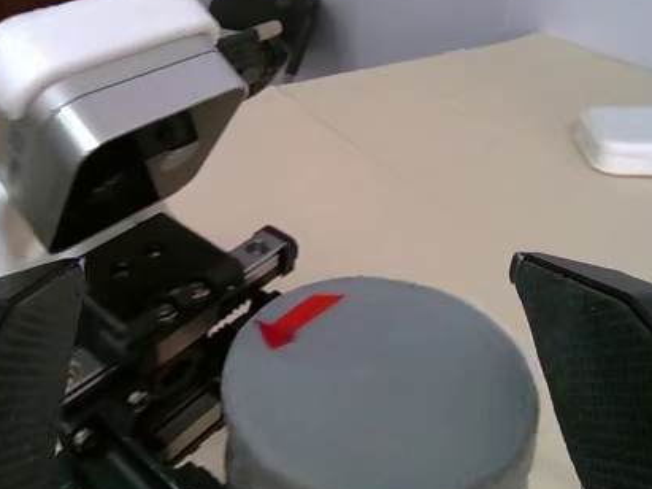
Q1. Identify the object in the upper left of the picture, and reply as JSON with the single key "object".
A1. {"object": "silver camera-like device with a white top and a dark front"}

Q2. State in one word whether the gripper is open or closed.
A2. Open

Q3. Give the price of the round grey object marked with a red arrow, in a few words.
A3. Can't tell from the photo.

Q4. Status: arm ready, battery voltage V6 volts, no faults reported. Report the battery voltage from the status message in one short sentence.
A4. The battery voltage is V6 volts.

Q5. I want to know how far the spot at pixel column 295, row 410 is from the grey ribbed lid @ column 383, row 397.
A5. 1.4 cm

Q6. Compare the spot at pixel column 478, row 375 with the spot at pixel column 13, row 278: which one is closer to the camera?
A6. the spot at pixel column 13, row 278

